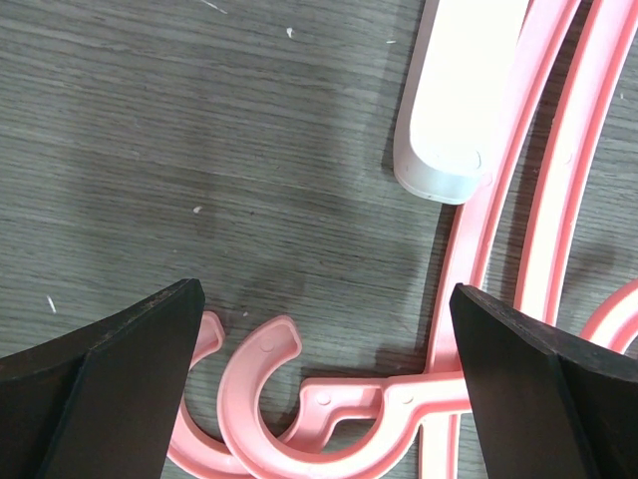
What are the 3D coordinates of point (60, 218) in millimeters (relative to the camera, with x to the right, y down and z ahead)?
(-97, -8, 164)

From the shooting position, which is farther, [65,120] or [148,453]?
[65,120]

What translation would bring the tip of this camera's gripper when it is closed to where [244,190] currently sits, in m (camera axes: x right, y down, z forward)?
(-0.030, -0.037, 0.015)

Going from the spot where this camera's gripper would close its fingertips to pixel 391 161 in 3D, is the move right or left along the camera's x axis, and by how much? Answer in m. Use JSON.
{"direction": "right", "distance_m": 0.026}

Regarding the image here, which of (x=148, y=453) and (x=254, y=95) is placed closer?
(x=148, y=453)

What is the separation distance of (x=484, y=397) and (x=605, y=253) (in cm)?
10.2

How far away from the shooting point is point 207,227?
0.547ft

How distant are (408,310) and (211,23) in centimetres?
13.1

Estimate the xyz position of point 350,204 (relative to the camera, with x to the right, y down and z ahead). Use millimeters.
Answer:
(12, -14, 167)

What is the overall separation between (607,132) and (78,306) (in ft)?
0.717

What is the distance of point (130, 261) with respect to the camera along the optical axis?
0.168m

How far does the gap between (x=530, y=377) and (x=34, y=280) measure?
17.5 centimetres

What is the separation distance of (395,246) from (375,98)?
57mm

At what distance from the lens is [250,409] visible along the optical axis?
0.547 feet

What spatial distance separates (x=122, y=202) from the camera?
0.163 meters

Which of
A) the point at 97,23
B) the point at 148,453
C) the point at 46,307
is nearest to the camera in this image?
the point at 148,453

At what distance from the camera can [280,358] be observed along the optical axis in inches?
6.43

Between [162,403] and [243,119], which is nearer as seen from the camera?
[162,403]

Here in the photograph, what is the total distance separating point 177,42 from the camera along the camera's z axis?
0.153m

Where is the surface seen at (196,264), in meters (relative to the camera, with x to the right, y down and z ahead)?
(-0.048, 0.010, 0.169)

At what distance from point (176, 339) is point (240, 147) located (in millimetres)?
73

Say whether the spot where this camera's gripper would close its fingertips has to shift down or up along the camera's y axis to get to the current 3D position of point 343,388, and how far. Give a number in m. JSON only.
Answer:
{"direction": "down", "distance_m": 0.042}

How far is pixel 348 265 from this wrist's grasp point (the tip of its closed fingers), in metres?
0.026

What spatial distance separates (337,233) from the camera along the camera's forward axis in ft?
0.554

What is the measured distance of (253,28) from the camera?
153mm

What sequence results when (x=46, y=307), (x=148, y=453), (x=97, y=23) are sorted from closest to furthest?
(x=148, y=453), (x=97, y=23), (x=46, y=307)

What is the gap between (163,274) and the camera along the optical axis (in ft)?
0.557
